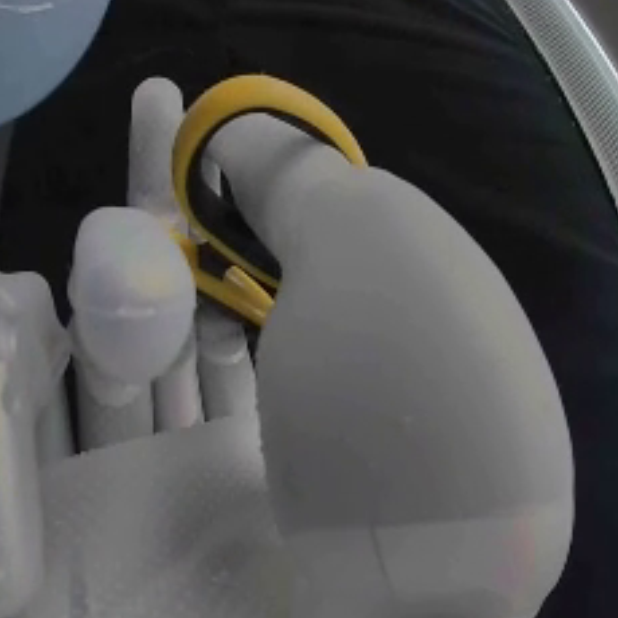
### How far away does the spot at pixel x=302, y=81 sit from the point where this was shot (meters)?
Roughly 0.818 meters

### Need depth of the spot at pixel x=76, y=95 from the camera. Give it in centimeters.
Roughly 65.1 centimeters

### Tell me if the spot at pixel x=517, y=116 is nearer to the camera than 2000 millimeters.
Yes

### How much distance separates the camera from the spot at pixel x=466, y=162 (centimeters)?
Roughly 90.0 centimeters

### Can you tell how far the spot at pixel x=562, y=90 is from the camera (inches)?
Roughly 44.6 inches

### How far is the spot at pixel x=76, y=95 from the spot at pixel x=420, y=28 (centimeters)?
Roughly 104.1 centimeters

